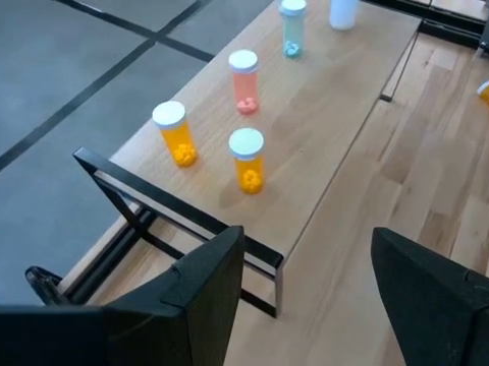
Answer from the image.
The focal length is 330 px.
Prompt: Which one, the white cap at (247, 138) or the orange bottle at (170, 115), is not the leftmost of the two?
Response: the white cap

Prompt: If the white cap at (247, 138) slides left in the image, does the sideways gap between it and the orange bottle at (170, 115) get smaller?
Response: yes

